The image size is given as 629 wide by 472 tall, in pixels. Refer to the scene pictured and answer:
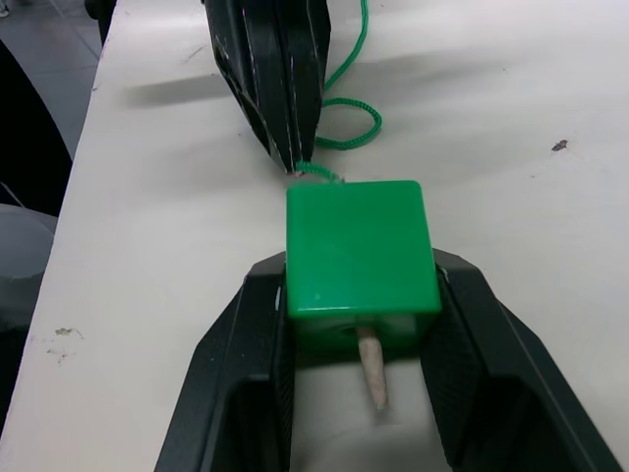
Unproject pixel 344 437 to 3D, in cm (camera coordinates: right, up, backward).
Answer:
(0.6, -4.2, -8.0)

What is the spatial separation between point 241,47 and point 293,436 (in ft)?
0.30

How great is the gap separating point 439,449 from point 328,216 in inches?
2.03

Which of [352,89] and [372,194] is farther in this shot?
[352,89]

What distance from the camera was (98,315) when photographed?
97 mm

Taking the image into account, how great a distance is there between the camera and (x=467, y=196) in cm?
11.3

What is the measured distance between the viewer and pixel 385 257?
0.07 meters

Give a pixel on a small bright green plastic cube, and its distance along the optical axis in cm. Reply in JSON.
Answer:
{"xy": [360, 251], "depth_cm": 7.2}

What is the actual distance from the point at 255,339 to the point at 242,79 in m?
0.07

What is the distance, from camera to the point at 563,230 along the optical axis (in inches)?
4.15

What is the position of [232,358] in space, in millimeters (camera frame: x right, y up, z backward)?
(-13, -20, -62)

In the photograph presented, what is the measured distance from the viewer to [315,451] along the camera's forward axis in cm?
7.8

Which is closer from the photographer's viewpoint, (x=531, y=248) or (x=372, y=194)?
(x=372, y=194)

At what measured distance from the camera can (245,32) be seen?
0.10 meters

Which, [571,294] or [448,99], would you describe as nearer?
[571,294]

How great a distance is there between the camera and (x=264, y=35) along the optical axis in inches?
3.80

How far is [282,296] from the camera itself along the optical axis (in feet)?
0.24
